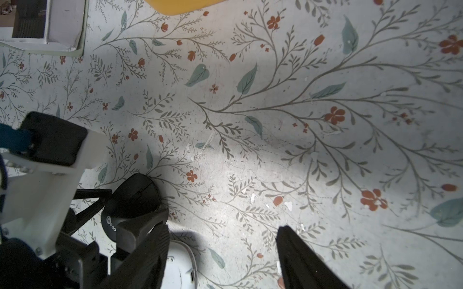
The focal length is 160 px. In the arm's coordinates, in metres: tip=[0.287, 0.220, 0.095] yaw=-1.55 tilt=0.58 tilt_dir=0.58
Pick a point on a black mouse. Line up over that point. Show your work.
Black mouse: at (132, 197)
Spot straight below the gripper: (251, 192)
Gap right in the image ≈ -0.143 m
Gap up in the image ≈ -0.013 m
Image right, in the arm's axes = (cos(yaw), sin(yaw)) = (cos(-1.55), sin(-1.55)) = (0.021, -1.000)
Image up, in the arm's axes = (-sin(yaw), cos(yaw)) = (1.000, 0.021)
Move = gap right × image right + gap up × image up = -0.143 × (0.021, -1.000) + (-0.013) × (1.000, 0.021) = (-0.016, 0.143) m
Target = tip + move = (0.287, 0.220) + (-0.016, 0.143) = (0.271, 0.363) m
Length of the move = √((-0.016)² + 0.143²) = 0.144 m
Lined up already (within 0.02 m)? 0.144 ≥ 0.02, so no
